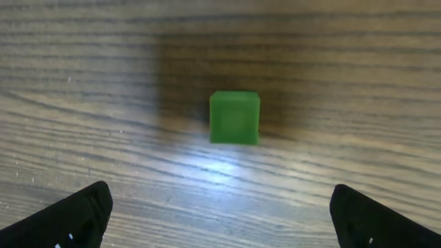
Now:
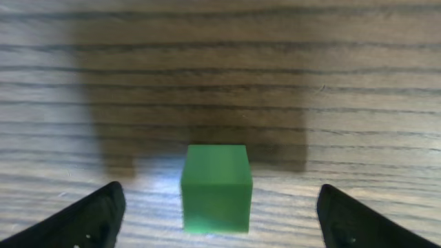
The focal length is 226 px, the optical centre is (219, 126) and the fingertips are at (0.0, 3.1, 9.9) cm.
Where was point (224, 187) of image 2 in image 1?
[240, 103]
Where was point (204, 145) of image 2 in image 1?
[227, 90]
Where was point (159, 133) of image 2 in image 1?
[196, 82]
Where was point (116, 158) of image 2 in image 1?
[164, 100]
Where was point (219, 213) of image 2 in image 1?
[236, 127]
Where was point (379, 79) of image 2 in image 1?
[353, 41]
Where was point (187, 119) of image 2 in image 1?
[215, 71]
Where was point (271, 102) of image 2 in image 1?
[275, 57]
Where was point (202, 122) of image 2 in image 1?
[227, 73]
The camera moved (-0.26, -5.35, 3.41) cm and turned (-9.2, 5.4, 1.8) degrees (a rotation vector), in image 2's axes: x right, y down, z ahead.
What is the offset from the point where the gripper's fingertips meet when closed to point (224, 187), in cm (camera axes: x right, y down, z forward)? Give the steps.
Match in image 1: (240, 103)
Lens distortion: small
With the camera's turn undone = (240, 103) rotated by (9.2, -5.4, -1.8) degrees = (218, 65)
Parallax in y = 65 - 187 = -122 px
Pixels from centre = 65 - 126 = -61 px
Depth = (focal length · move down - pixels from centre · move ahead) / parallax = (226 · (-5.35) - (-61) · 3.41) / (-122) = (-1209.1 - (-208.01)) / (-122) = -1001.09 / (-122) = 8.2 cm
Right of the camera = (x - centre x) · depth / focal length = (224 - 219) · 8.2 / 226 = 0.2 cm
Down from the camera = (y - centre y) · depth / focal length = (187 - 126) · 8.2 / 226 = 2.2 cm
Offset = (right, down, depth) - fingertips = (0.2, 2.2, 8.2) - (0.0, 3.1, 9.9) = (0.2, -0.9, -1.7) cm
Would closing now pinch that exact spot? maybe
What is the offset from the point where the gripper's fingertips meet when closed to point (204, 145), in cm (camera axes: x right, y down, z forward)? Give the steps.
Match in image 1: (227, 90)
Lens distortion: small
With the camera's turn undone = (227, 90) rotated by (9.2, -5.4, -1.8) degrees = (204, 51)
Parallax in y = 51 - 145 = -94 px
Pixels from centre = 51 - 126 = -75 px
Depth = (focal length · move down - pixels from centre · move ahead) / parallax = (226 · (-5.35) - (-75) · 3.41) / (-94) = (-1209.1 - (-255.75)) / (-94) = -953.35 / (-94) = 10.1 cm
Right of the camera = (x - centre x) · depth / focal length = (204 - 219) · 10.1 / 226 = -0.7 cm
Down from the camera = (y - centre y) · depth / focal length = (145 - 126) · 10.1 / 226 = 0.8 cm
Offset = (right, down, depth) - fingertips = (-0.7, 0.8, 10.1) - (0.0, 3.1, 9.9) = (-0.7, -2.3, 0.2) cm
Would closing now pinch that exact spot? no
